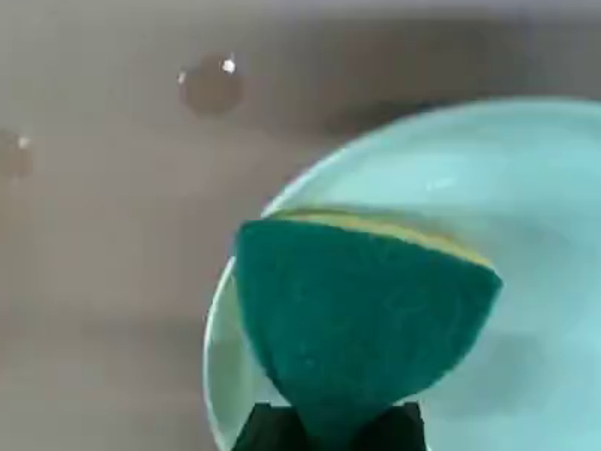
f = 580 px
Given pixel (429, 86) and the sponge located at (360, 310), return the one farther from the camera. pixel (429, 86)
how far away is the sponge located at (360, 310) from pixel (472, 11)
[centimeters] 8.3 centimetres
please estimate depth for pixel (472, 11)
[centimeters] 14.7 centimetres
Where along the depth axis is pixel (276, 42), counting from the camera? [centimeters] 16.2 centimetres
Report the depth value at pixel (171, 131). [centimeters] 17.9 centimetres
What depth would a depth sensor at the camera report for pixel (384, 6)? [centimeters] 15.2 centimetres
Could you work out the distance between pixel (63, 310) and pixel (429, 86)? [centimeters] 14.7 centimetres
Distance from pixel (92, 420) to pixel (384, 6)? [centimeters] 18.3 centimetres
